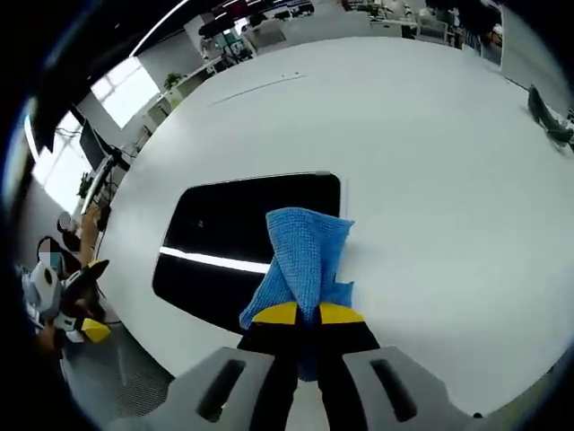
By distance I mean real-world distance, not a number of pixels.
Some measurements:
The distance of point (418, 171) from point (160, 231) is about 35 centimetres.
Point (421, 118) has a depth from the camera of 19 centimetres.
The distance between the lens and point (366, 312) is 12 centimetres.
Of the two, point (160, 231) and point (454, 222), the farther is point (160, 231).
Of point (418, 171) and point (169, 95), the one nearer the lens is point (418, 171).
